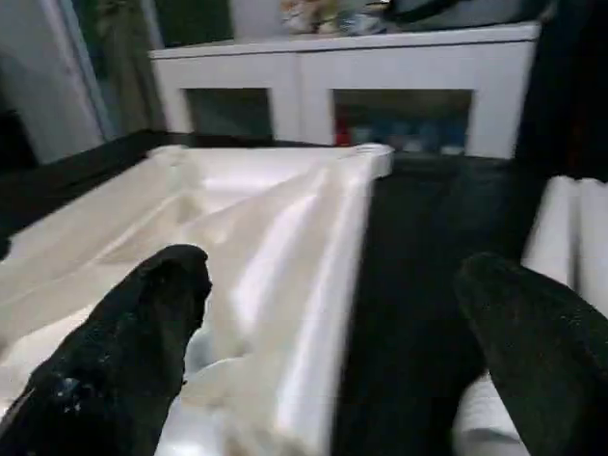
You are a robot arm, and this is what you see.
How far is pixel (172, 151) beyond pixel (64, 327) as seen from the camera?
Compared with pixel (64, 327), pixel (172, 151) is farther from the lens by 243 millimeters.
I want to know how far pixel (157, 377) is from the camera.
As far as I can tell, pixel (157, 377) is 71 millimeters from the camera.
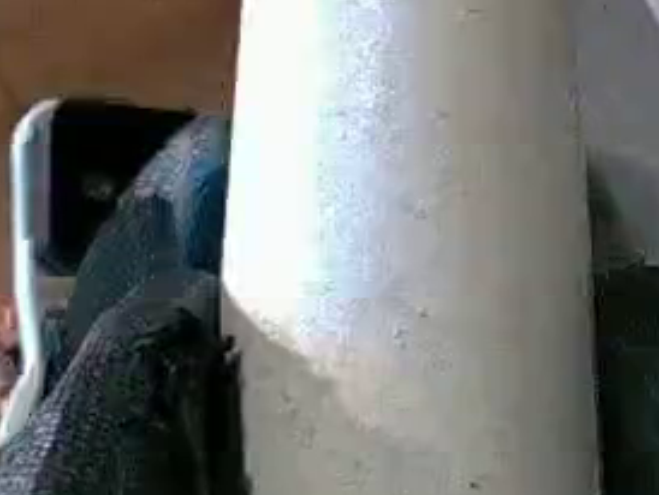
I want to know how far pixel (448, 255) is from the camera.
As far as I can tell, pixel (448, 255) is 89 millimeters from the camera.
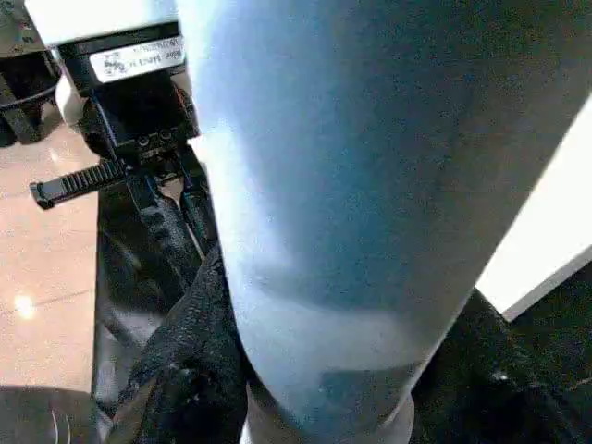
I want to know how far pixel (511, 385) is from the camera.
As far as I can tell, pixel (511, 385) is 64 millimeters from the camera.
